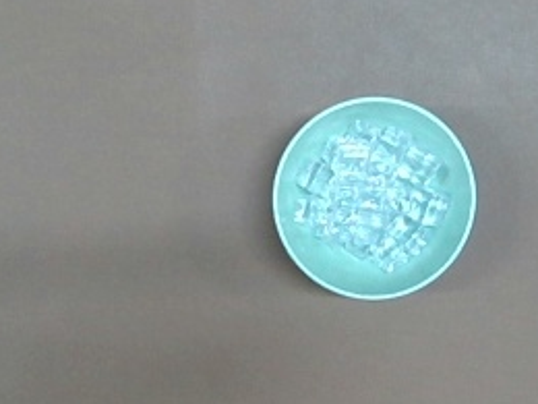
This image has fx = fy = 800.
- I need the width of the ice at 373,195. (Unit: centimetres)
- 9.4 centimetres
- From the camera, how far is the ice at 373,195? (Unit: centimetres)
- 56.2 centimetres
